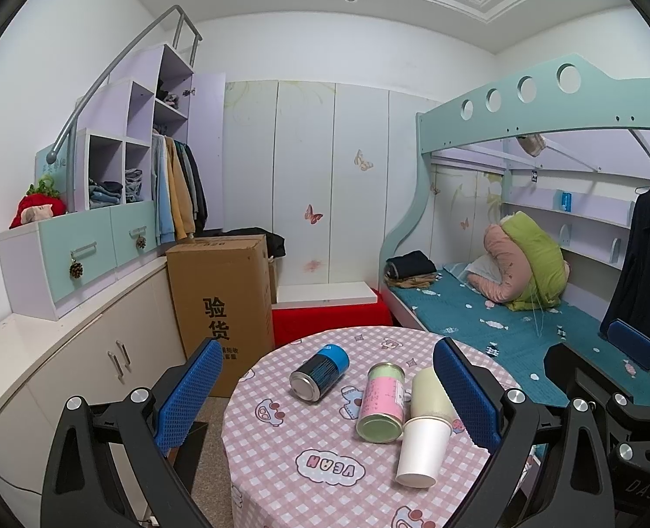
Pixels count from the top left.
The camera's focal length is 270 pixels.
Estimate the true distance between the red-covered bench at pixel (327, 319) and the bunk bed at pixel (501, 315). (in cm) 101.2 centimetres.
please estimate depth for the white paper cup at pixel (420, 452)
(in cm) 25.2 centimetres.
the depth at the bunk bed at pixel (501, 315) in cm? 123.8 centimetres.
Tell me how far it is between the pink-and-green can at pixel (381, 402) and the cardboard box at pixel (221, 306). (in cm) 94.4 centimetres.
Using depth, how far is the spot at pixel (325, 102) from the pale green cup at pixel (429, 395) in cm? 178.8 centimetres.
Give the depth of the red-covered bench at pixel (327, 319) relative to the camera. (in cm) 154.0 centimetres.
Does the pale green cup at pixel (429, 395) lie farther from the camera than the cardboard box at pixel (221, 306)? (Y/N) N.
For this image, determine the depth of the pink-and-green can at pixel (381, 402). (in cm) 33.8 centimetres.
